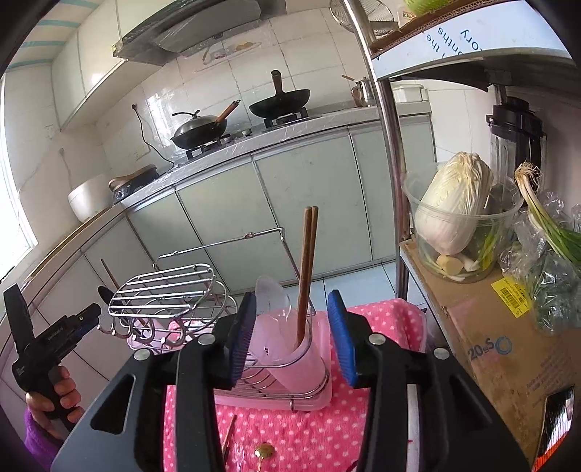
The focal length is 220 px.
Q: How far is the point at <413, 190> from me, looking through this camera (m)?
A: 0.363
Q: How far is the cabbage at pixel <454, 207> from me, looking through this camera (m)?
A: 0.279
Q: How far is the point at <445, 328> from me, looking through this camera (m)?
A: 0.269
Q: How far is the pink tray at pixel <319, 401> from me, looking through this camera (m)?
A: 0.233
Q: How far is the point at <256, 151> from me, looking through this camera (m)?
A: 0.830
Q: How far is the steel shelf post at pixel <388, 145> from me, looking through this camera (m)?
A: 0.376
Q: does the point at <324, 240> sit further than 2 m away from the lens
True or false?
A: False.
